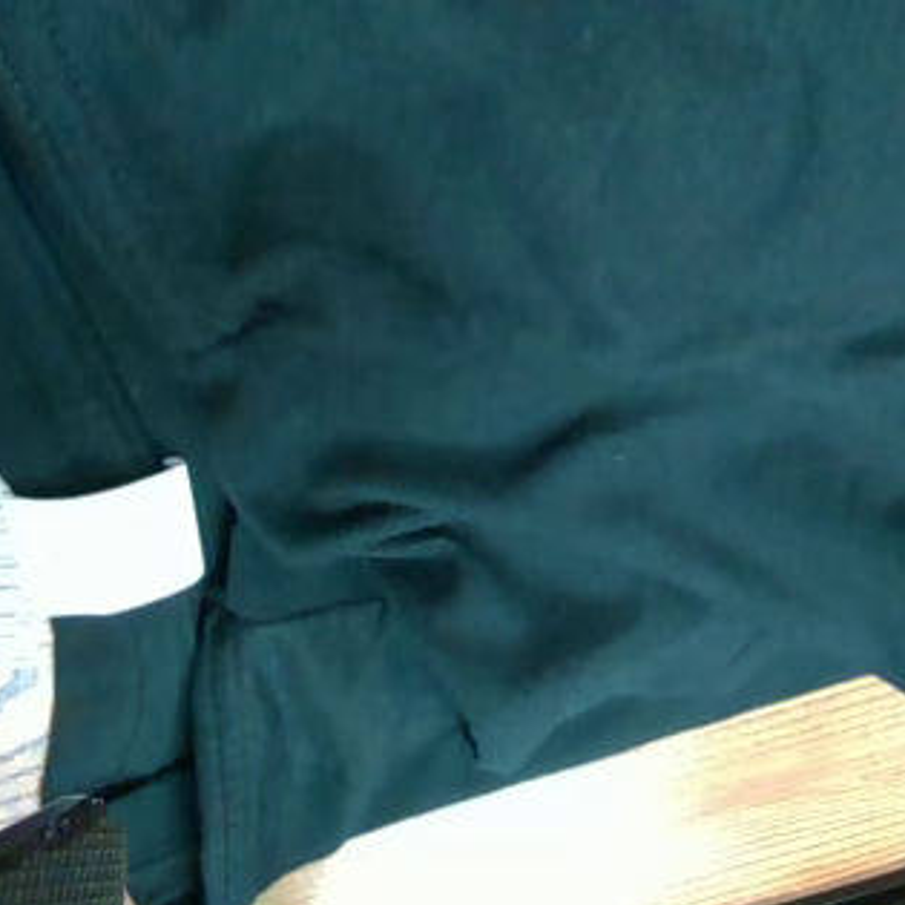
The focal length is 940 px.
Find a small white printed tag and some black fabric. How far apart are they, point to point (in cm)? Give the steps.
Small white printed tag: pixel (110, 544), depth ~ 18.6 cm
Black fabric: pixel (665, 328), depth ~ 20.4 cm
Gap across the image ~ 12.2 cm
Depth gap = 20.4 - 18.6 = 1.8 cm
Straight-line distance = sqrt(gap across the image**2 + depth gap**2) = sqrt(12.2**2 + 1.8**2) = 12.3 cm
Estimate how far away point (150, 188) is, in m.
0.154
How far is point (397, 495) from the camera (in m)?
0.203
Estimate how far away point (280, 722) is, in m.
0.231
